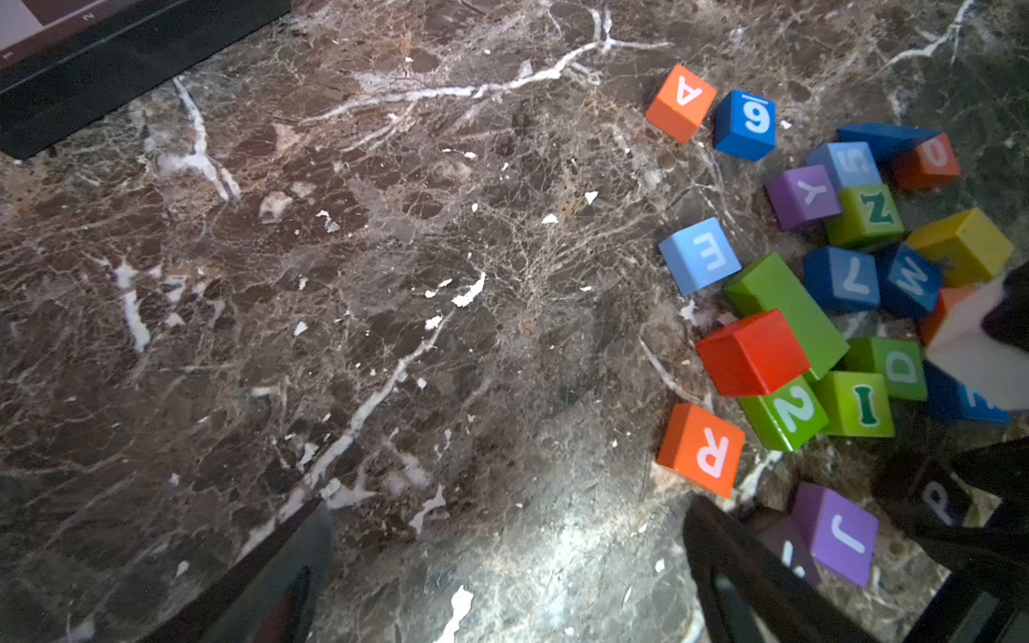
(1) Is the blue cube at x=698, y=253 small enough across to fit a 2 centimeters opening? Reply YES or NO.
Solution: NO.
